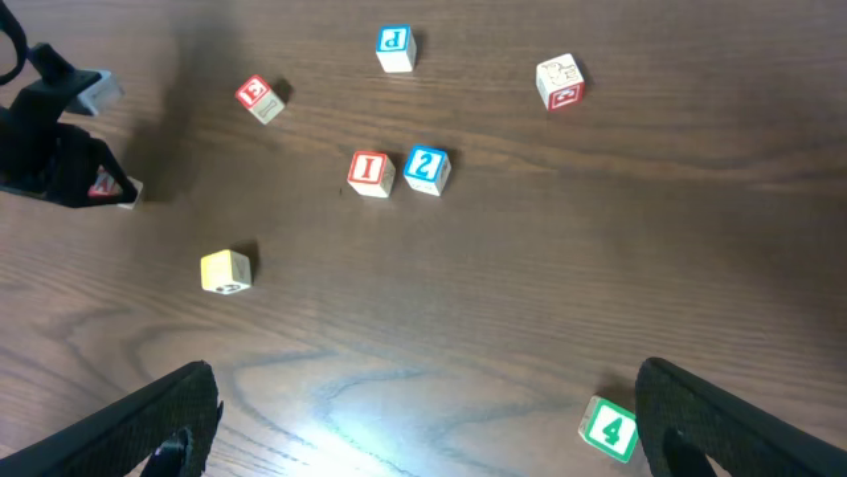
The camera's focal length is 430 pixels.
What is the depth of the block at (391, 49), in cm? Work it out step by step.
Physical span ≈ 3.8 cm
Endpoints: (376, 49), (416, 49)
Apparent span = 416 − 376 = 40 px
Distance = focal length × physical span ÷ apparent span = 430 × 3.8 ÷ 40 = 40.9 cm
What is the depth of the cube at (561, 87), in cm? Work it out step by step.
Physical span ≈ 3.9 cm
Endpoints: (552, 60), (568, 104)
Apparent span = √((568 − 552)² + (104 − 60)²) = 47 px
Distance = focal length × physical span ÷ apparent span = 430 × 3.9 ÷ 47 = 35.7 cm
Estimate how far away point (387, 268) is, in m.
0.376
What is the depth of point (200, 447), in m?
0.089
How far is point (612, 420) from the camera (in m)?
0.279
